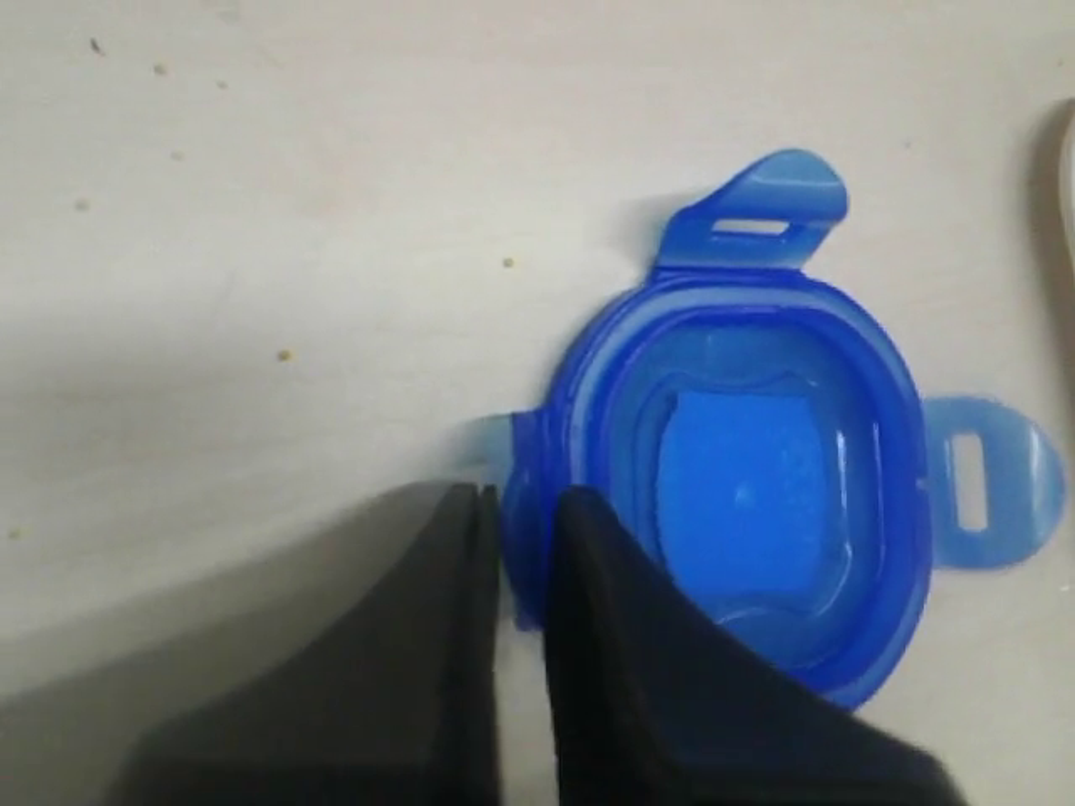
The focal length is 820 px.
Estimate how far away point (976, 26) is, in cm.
19.6
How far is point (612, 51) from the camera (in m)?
0.16
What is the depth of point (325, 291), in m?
0.13
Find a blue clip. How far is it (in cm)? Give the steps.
Position in the image: (775, 214)
Opposite edges: (692, 269), (838, 176)
Size in pixels = √((838 - 692)² + (269 - 176)²) = 173 px
Physical size ≈ 2.9 cm
Depth = focal length · physical size / size in pixels = 820 · 2.9 / 173 = 13.7 cm
